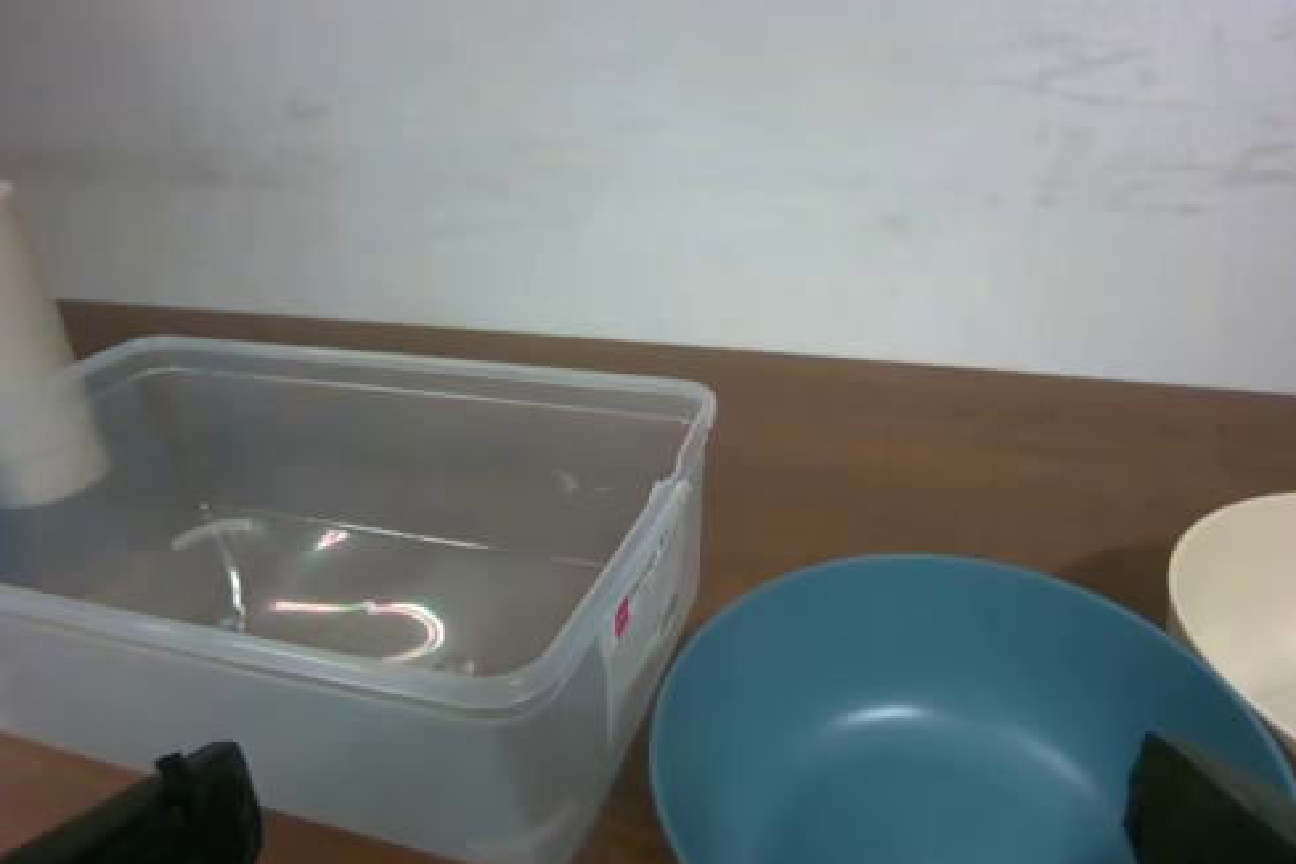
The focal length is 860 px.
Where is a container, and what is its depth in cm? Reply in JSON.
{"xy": [364, 573], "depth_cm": 42.3}
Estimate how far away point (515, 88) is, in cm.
59.8
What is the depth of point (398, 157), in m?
0.652
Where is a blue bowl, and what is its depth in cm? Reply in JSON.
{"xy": [910, 706], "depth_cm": 31.3}
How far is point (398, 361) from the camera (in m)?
0.396
